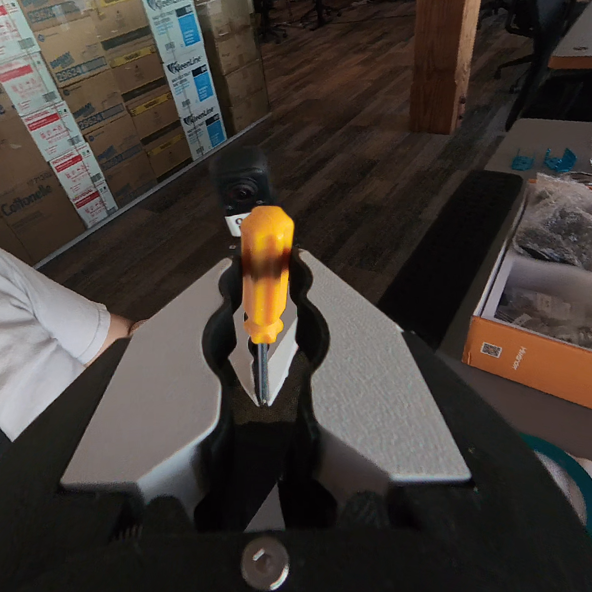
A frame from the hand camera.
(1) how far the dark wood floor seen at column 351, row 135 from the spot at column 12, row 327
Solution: 2.86 m
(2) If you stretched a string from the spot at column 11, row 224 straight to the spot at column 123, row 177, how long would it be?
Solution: 0.72 m
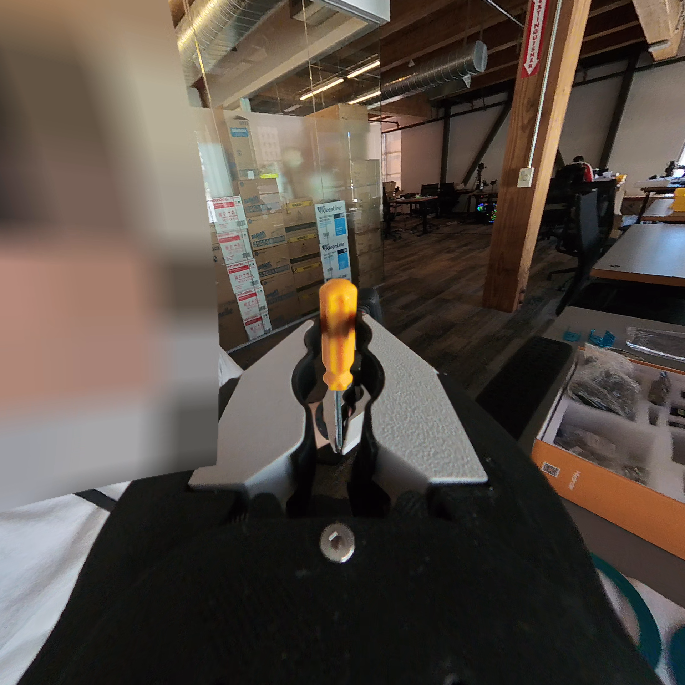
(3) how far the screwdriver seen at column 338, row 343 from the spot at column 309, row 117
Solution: 2.94 m
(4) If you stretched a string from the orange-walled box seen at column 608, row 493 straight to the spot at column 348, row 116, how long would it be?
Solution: 3.26 m
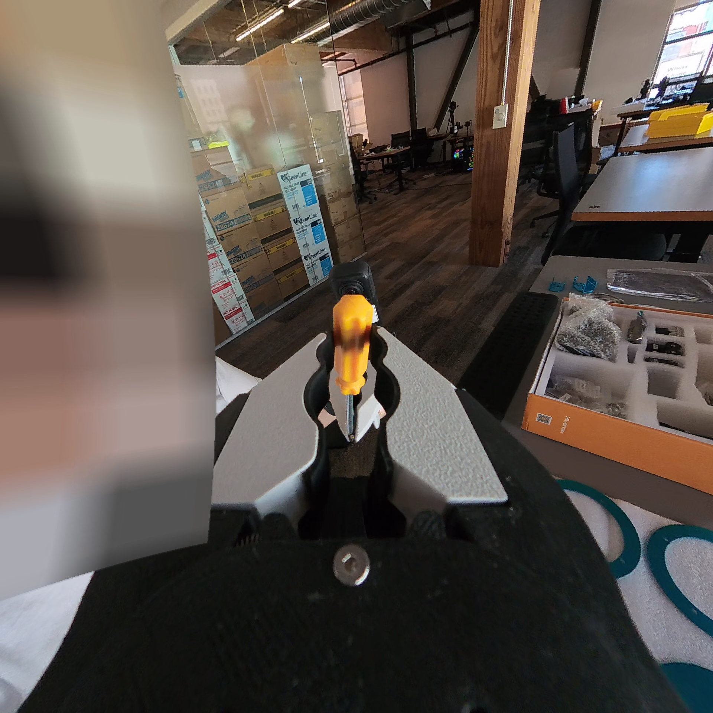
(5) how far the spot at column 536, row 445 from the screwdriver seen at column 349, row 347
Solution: 0.48 m
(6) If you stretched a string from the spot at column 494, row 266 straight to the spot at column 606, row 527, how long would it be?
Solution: 2.70 m
